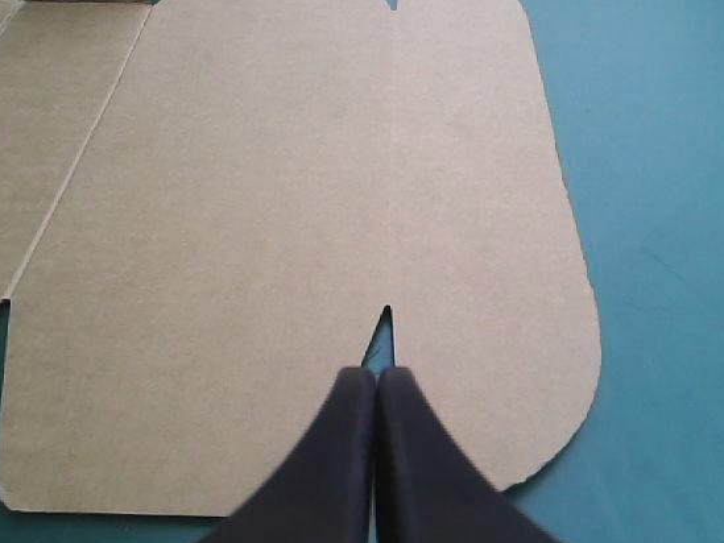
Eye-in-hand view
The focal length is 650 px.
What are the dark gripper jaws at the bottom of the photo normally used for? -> They are normally used for grasping and holding objects.
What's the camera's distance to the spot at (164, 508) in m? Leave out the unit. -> 0.256
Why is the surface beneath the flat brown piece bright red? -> The surface beneath the flat brown piece is not red; it is blue-green.
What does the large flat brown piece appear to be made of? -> Cardboard or paperboard
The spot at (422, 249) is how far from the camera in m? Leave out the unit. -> 0.339
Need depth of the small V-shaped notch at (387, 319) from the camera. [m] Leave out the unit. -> 0.314
